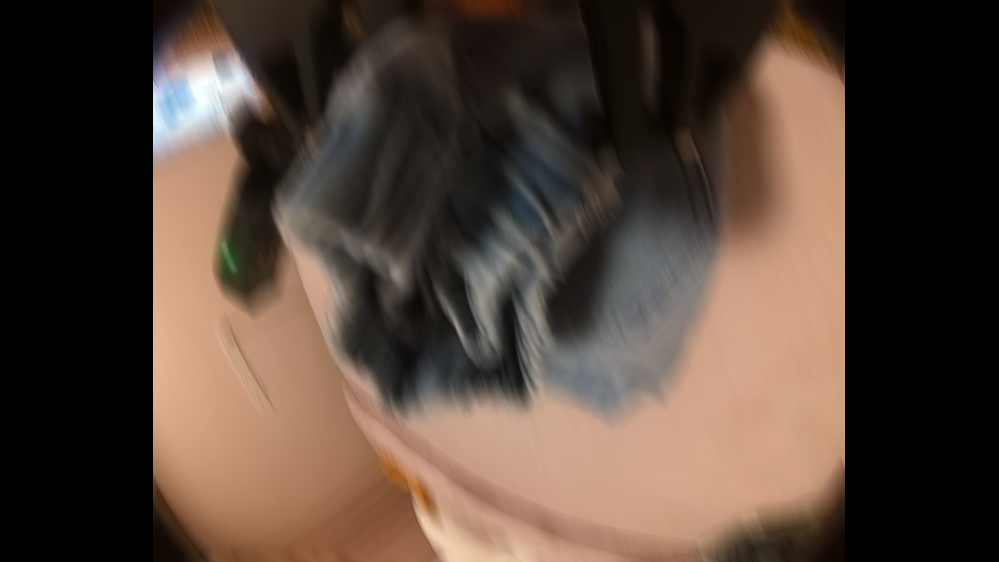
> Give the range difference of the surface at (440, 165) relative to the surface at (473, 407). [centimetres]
around -22.5cm
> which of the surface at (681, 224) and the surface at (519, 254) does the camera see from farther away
the surface at (681, 224)
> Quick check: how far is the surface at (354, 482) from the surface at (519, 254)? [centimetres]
around 183.7cm
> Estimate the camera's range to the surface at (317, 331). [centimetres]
around 103.4cm
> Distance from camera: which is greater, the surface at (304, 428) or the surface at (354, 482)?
the surface at (354, 482)
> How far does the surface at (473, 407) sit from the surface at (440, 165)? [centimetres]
around 29.1cm
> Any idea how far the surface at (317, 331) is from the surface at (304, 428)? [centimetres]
around 54.5cm
